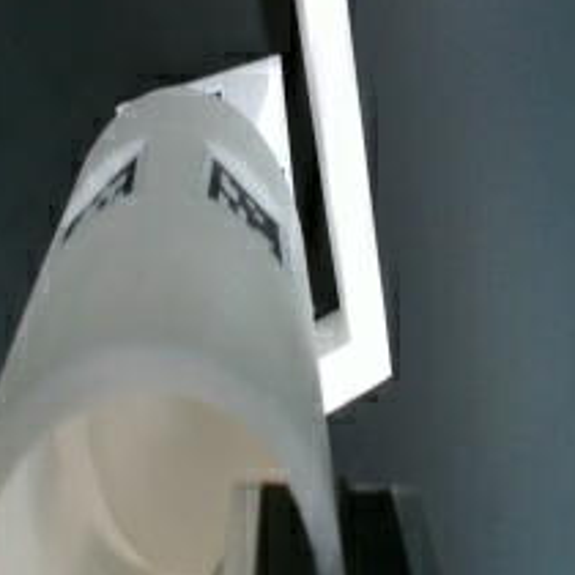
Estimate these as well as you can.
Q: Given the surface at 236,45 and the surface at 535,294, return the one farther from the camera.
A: The surface at 535,294.
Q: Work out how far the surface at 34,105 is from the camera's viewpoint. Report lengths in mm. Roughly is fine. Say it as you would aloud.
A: Two hundred twenty-eight millimetres.
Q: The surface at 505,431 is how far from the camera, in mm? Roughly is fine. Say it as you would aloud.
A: Two hundred ninety-five millimetres.
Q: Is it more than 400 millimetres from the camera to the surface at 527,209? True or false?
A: False.
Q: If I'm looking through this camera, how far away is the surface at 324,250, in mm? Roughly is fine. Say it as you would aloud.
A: Two hundred fifty-nine millimetres.
